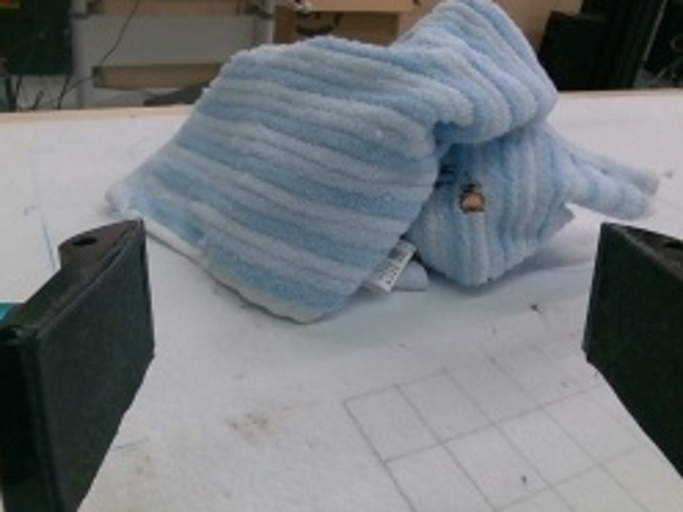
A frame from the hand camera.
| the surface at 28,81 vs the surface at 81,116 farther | the surface at 28,81 |
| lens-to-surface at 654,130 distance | 50 cm |
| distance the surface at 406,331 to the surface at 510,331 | 4 cm |
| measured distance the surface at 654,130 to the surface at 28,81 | 231 cm |
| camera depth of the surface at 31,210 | 25 cm |
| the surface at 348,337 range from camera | 21 cm |
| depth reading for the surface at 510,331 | 23 cm |
